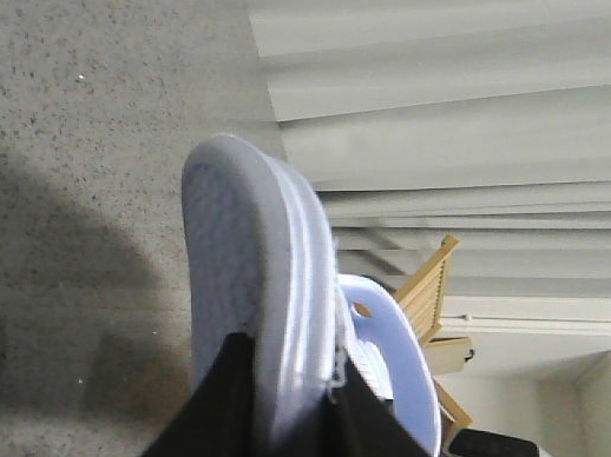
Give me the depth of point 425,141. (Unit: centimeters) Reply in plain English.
Point 425,141 appears at a camera distance of 87.9 cm.
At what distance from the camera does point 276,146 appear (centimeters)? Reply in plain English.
The distance between the camera and point 276,146 comes out to 82.4 cm.
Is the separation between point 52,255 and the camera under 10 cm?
no
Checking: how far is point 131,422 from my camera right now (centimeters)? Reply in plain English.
The depth of point 131,422 is 37.0 cm.
